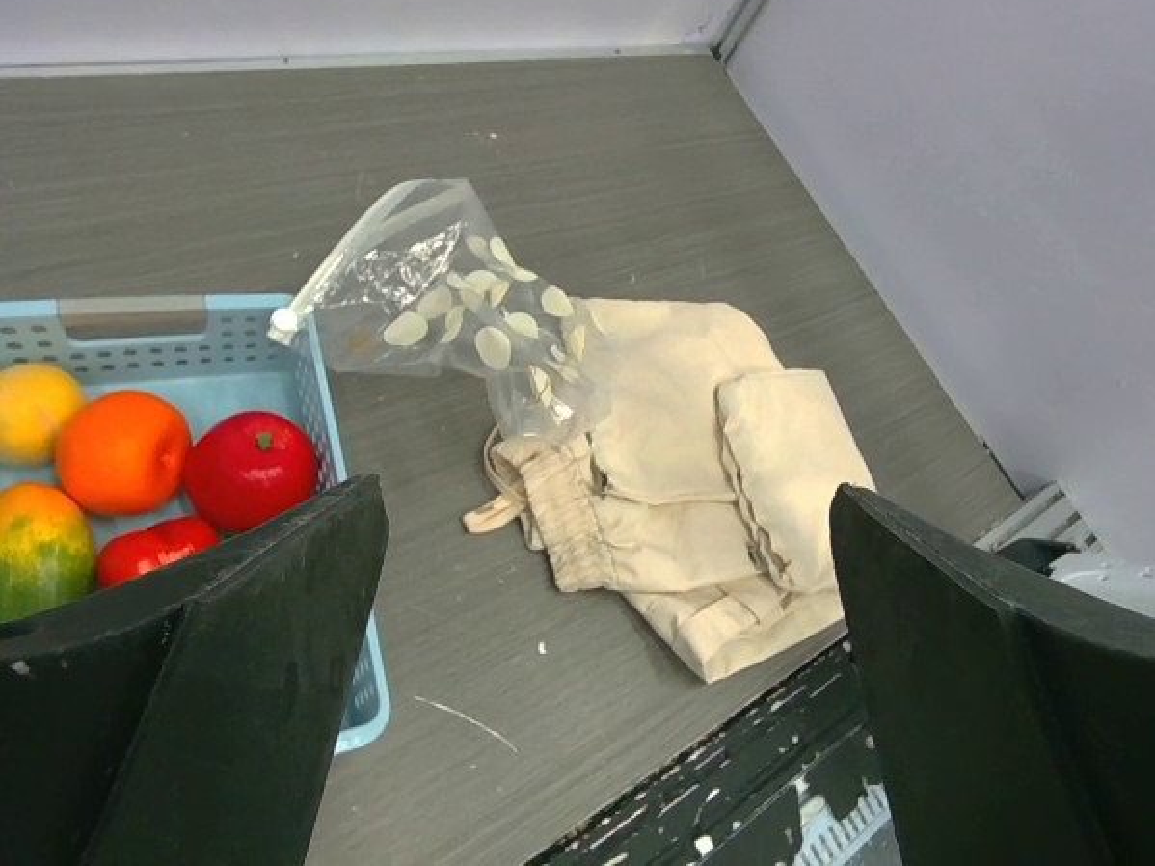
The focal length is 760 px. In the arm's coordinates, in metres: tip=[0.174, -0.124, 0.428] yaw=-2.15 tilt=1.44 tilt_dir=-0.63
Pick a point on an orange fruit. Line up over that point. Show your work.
Orange fruit: at (122, 452)
Going straight down, the gripper lands at: (374, 729)
Error right in the picture: about -0.169 m
Error up in the picture: about 0.141 m
Picture right, in the arm's axes = (cos(yaw), sin(yaw)) = (cos(-2.15), sin(-2.15)) = (-0.547, -0.837)
Picture up, in the arm's axes = (-sin(yaw), cos(yaw)) = (0.837, -0.547)
Move = error right * picture right + error up * picture up = -0.169 * (-0.547, -0.837) + 0.141 * (0.837, -0.547) = (0.210, 0.064) m
Goal = tip + move = (0.174, -0.124) + (0.210, 0.064) = (0.384, -0.060) m
Distance to move = sqrt(0.210^2 + 0.064^2) = 0.220 m
Already lined up (within 0.02 m)? 0.220 >= 0.02, so no
